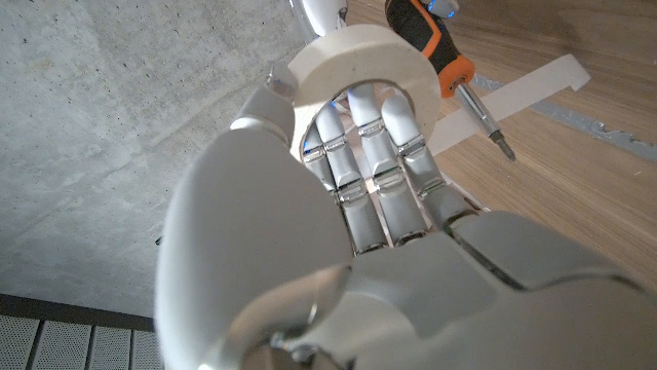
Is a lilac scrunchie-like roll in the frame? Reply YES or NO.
NO.

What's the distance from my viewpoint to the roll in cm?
Around 11.0 cm.

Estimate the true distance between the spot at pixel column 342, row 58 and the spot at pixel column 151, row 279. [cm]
Around 156.1 cm.

